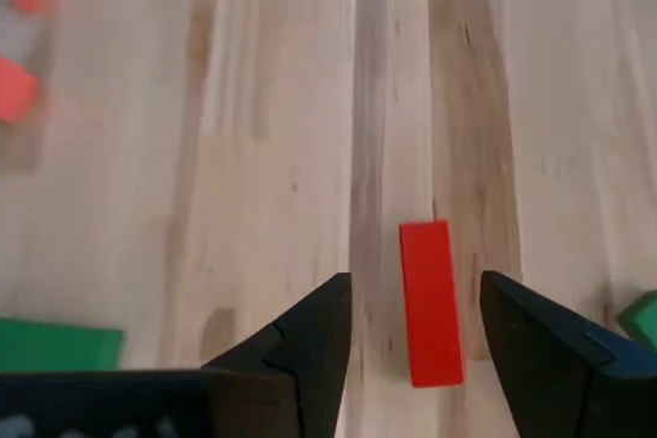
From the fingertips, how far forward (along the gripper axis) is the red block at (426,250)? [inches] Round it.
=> 3
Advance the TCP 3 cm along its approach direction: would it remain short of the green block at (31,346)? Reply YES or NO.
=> YES
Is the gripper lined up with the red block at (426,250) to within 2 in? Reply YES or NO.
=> YES
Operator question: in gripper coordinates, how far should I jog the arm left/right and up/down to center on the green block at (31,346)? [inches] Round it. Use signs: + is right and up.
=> [-7, -3]
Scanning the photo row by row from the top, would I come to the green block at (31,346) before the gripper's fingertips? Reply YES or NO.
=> NO
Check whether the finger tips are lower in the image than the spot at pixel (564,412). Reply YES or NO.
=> NO
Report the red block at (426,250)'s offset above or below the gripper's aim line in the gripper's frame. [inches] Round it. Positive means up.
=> -1
